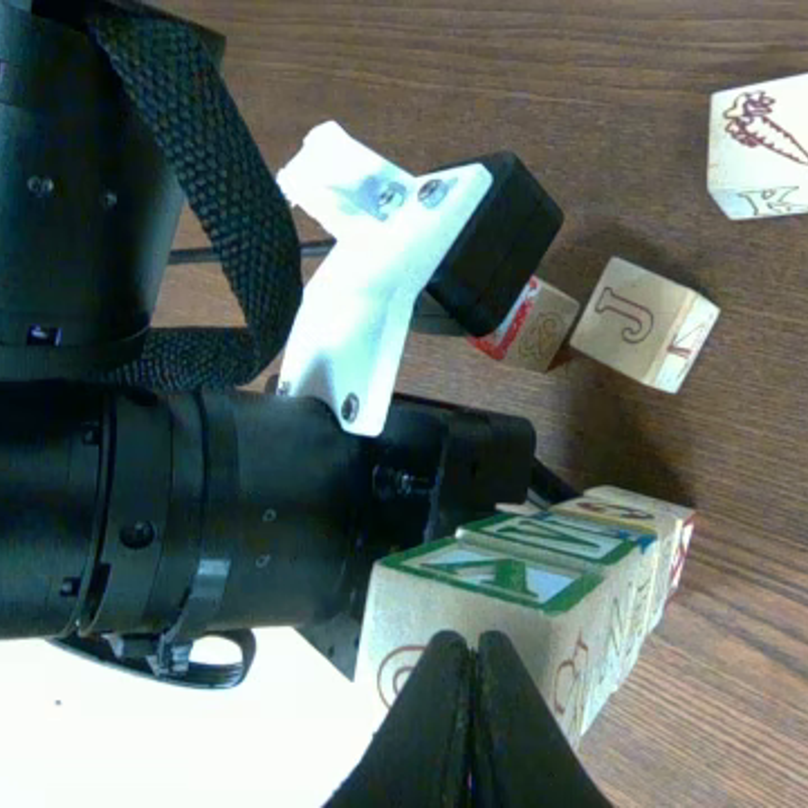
Rejecting the object shown lower in the frame, which of the light-wood block near column 647, row 322 or the reddish sketch near column 757, row 133 would be chosen?
the reddish sketch
After spinning the image half a turn, is the reddish sketch near column 757, row 133 on the left-hand side?
yes
Which direction, left or right, would you tug the light-wood block near column 647, row 322 to get it nearer the middle of the image?
left
Scanning this photo from bottom to top, which do you reach first, the light-wood block near column 647, row 322 or the reddish sketch near column 757, row 133?
the light-wood block
After exchanging the two side halves of this picture, would the right half contain the reddish sketch near column 757, row 133?
no
